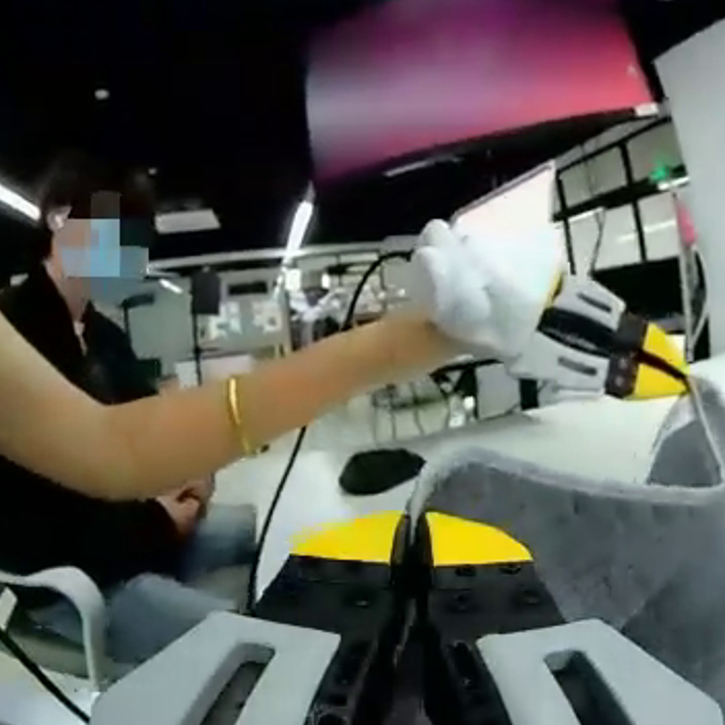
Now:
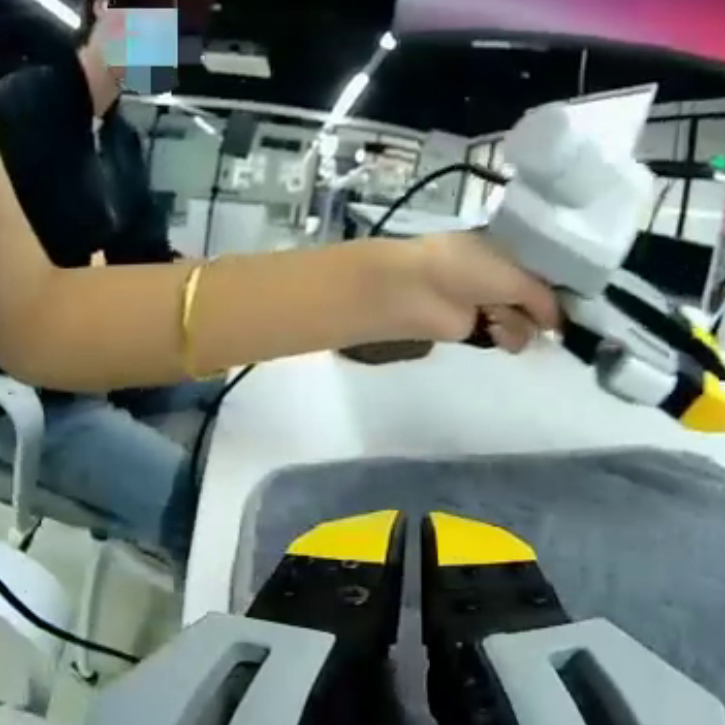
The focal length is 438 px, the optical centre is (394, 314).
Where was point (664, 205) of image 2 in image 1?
[620, 236]
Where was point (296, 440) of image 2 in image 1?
hidden
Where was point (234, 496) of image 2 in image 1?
hidden
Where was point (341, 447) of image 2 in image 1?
hidden
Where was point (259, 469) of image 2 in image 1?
hidden
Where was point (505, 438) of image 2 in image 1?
hidden
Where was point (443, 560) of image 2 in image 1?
on the gripper
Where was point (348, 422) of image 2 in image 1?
hidden
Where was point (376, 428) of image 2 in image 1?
hidden
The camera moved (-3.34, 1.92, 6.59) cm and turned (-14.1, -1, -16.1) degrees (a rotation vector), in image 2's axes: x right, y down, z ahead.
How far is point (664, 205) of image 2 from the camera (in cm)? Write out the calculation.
Same point in image 1: (620, 236)
Lens distortion: too large to triangulate
Estimated depth ≈ 337.7 cm
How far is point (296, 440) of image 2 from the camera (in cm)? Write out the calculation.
Same point in image 1: hidden, so can't triangulate
Estimated depth ≈ 23.7 cm
